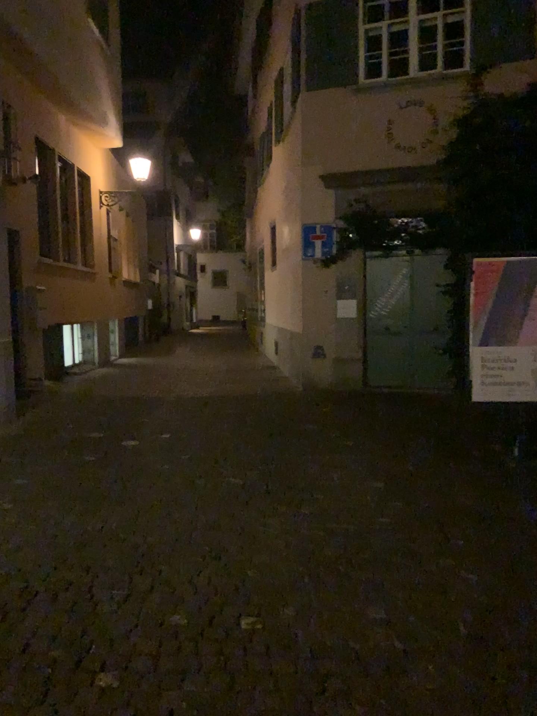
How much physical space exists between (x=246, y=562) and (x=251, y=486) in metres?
1.32

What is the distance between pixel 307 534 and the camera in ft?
12.9

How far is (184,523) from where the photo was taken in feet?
13.4

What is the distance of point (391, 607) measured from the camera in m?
3.12

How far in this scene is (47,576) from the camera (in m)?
3.26

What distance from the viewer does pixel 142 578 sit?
10.7 feet

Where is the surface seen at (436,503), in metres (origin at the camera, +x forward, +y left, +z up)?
(4.47, -1.27, -1.15)

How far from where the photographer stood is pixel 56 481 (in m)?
4.82

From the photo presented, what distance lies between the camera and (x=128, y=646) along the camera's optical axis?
266 cm

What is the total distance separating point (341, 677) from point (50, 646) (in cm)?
128

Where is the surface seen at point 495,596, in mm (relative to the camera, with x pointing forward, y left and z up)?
(3234, -1236, -1333)

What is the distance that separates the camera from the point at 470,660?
104 inches

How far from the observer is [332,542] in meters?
3.83

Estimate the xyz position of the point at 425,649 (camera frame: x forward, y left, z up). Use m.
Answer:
(2.74, -0.73, -1.37)
